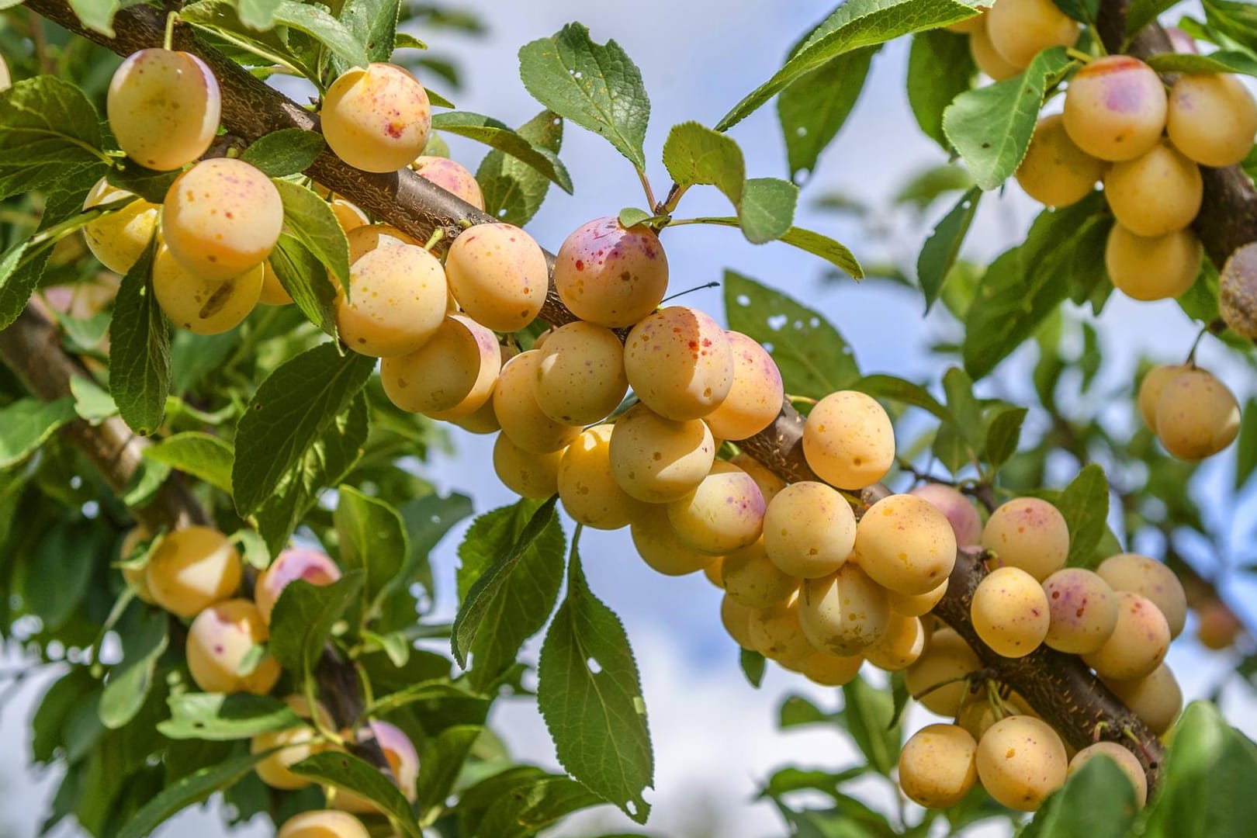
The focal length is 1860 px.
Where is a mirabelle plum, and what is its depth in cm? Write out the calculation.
Position in the image: (164, 107)
Edge pixels: (155, 48), (172, 168)
Size in pixels = √((172 - 155)² + (168 - 48)²) = 121 px
Actual size ≈ 2.4 cm
Distance = focal length × actual size / size in pixels = 1860 × 2.4 / 121 = 36.9 cm
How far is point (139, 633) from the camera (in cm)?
60.4
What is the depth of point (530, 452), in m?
0.424
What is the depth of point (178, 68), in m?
0.362
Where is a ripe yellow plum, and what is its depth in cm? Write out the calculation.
Position in the image: (221, 217)
Edge pixels: (170, 251), (274, 185)
Size in pixels = √((274 - 170)² + (251 - 185)²) = 123 px
Actual size ≈ 2.4 cm
Distance = focal length × actual size / size in pixels = 1860 × 2.4 / 123 = 36.3 cm
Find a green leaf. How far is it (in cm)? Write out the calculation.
Position in the image: (595, 697)
Edge pixels: (572, 547), (632, 818)
Size in pixels = √((632 - 572)² + (818 - 547)²) = 278 px
Actual size ≈ 6.9 cm
Distance = focal length × actual size / size in pixels = 1860 × 6.9 / 278 = 46.2 cm
